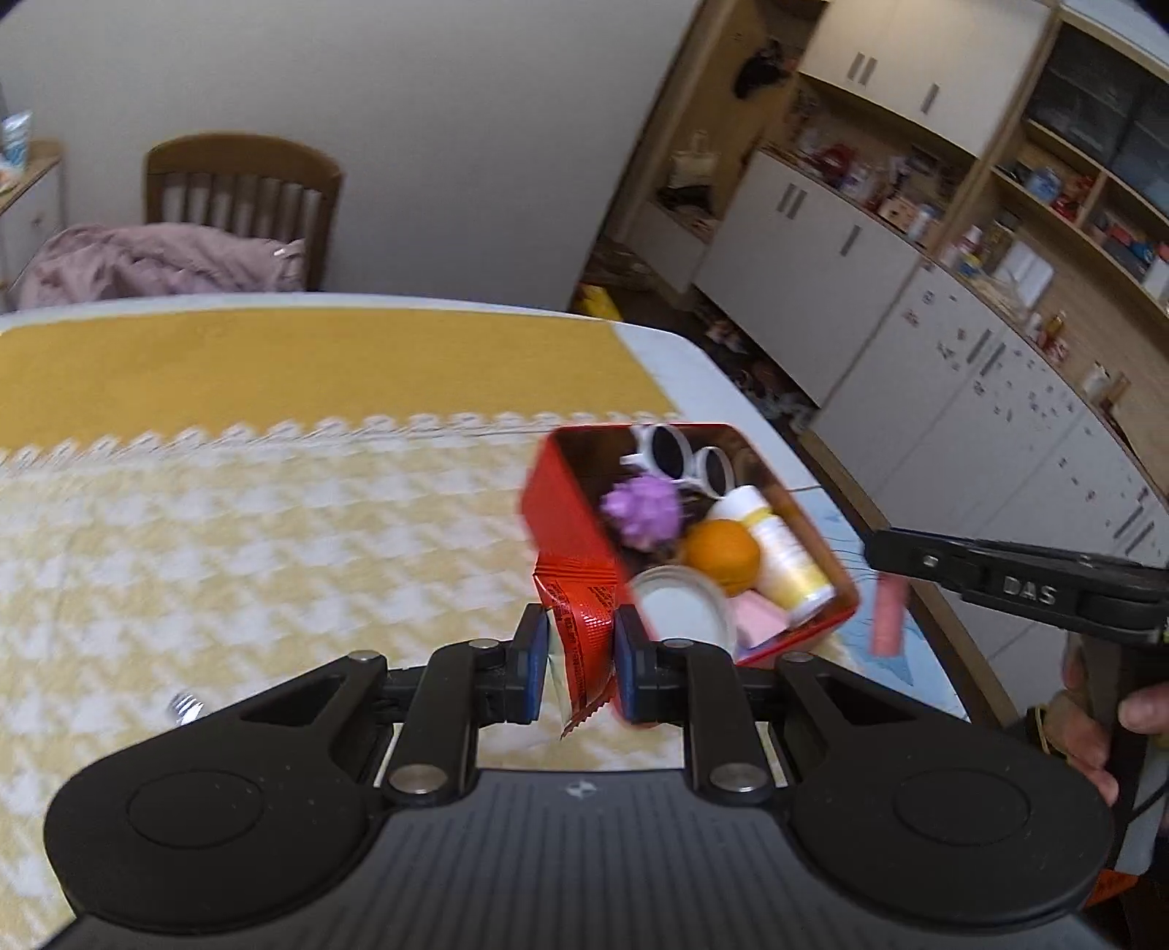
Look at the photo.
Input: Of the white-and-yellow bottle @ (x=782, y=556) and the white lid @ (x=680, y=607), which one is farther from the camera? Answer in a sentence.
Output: Between the white lid @ (x=680, y=607) and the white-and-yellow bottle @ (x=782, y=556), the greater distance from the camera belongs to the white-and-yellow bottle.
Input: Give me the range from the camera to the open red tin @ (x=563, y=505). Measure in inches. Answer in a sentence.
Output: The open red tin @ (x=563, y=505) lies at roughly 12.7 inches from the camera.
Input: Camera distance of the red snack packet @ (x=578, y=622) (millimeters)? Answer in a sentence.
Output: Seen from the camera, the red snack packet @ (x=578, y=622) lies at a depth of 133 millimeters.
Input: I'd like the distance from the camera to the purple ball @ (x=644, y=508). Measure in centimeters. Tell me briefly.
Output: The purple ball @ (x=644, y=508) is at a depth of 35.0 centimeters.
